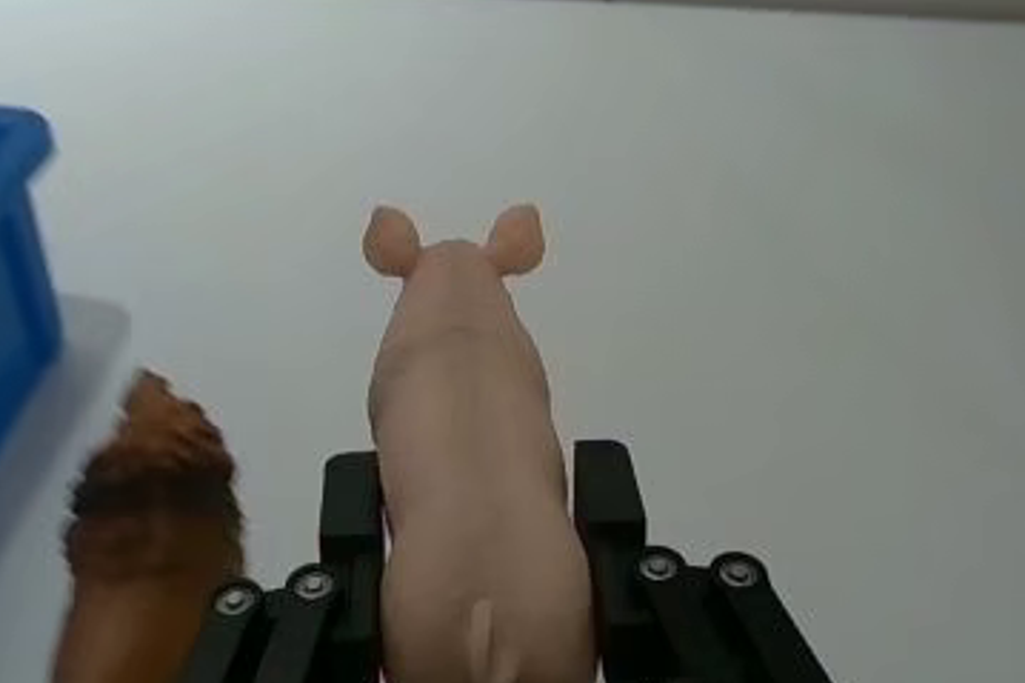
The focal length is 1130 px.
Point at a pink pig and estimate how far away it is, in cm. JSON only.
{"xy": [486, 590], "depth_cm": 14.4}
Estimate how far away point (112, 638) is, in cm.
19.1
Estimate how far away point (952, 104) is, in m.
0.444
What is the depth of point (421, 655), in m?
0.142
